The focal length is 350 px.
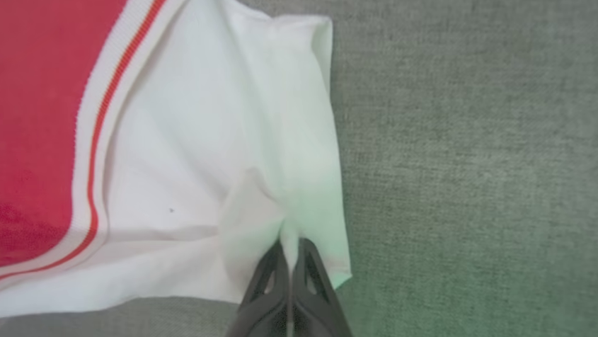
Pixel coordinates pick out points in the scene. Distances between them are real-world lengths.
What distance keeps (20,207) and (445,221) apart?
0.502 ft

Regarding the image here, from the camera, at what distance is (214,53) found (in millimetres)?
109

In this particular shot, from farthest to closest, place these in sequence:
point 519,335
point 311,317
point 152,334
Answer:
point 152,334 > point 519,335 > point 311,317

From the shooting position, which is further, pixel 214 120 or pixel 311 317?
pixel 214 120

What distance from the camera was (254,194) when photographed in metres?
0.11

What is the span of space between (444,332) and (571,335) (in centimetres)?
3.6

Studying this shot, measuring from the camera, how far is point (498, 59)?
0.11 m

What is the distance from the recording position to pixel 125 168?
4.66 inches

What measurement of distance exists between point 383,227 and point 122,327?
109 millimetres

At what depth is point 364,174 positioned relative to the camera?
113 mm

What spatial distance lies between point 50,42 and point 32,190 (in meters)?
0.06

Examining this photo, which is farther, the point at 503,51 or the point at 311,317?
the point at 503,51

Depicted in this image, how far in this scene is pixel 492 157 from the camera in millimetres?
107

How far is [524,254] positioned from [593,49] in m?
0.06

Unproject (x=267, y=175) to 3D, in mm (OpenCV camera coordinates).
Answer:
(-10, 2, 106)

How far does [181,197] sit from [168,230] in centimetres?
1.3

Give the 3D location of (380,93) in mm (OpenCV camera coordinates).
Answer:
(26, -24, 113)

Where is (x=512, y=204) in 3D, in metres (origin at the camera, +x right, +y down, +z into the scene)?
(0.064, 0.011, 0.106)

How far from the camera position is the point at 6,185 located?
0.418 ft

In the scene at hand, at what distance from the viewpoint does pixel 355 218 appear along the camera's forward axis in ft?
0.37

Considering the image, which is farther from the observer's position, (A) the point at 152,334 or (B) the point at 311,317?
(A) the point at 152,334

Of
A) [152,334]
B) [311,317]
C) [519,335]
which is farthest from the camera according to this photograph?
[152,334]

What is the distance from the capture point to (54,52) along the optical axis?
0.12 meters
